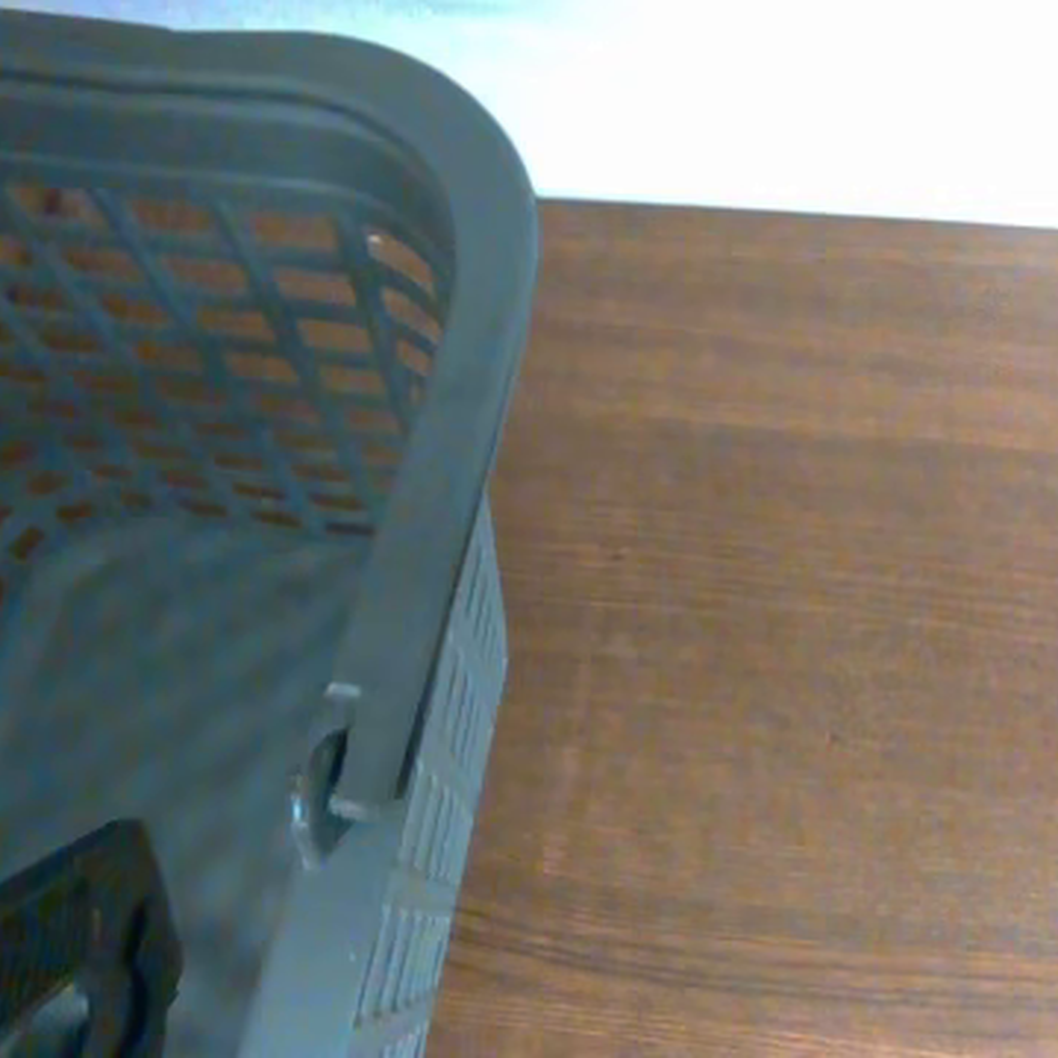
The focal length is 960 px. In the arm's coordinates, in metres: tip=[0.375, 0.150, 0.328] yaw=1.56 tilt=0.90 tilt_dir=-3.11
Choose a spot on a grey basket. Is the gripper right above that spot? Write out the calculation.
Grey basket: at (33, 415)
Spot straight below the gripper: (676, 959)
Offset right in the picture ≈ -0.262 m
Offset up in the picture ≈ 0.200 m
Picture right, in the arm's axes = (cos(yaw), sin(yaw)) = (cos(1.56), sin(1.56)) = (0.011, 1.000)
Picture up, in the arm's axes = (-sin(yaw), cos(yaw)) = (-1.000, 0.011)
Move = offset right × picture right + offset up × picture up = -0.262 × (0.011, 1.000) + 0.200 × (-1.000, 0.011) = (-0.203, -0.260) m
Goal = tip + move = (0.375, 0.150) + (-0.203, -0.260) = (0.172, -0.110) m
Length of the move = √((-0.203)² + (-0.260)²) = 0.330 m
Lined up (within 0.02 m)? 0.330 ≥ 0.02, so no
